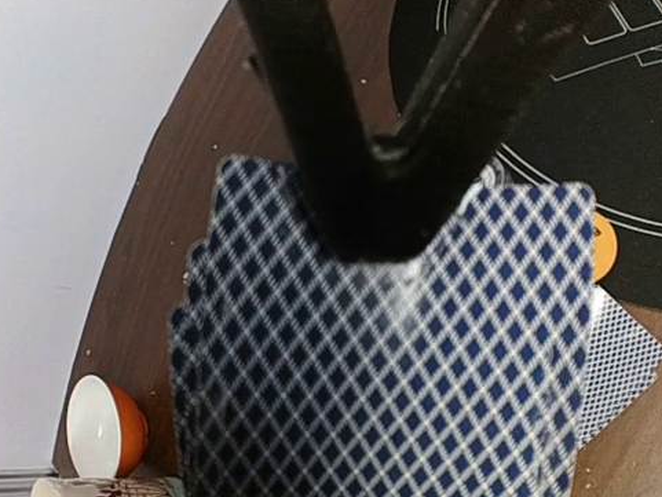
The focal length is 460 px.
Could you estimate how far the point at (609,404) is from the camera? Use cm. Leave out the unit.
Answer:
22.1
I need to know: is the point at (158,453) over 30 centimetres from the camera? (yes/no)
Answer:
Yes
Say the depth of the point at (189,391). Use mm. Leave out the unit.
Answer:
61
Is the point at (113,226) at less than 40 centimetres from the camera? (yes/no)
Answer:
No
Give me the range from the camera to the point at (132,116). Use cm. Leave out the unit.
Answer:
53.9
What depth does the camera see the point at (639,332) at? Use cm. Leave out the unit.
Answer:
22.3
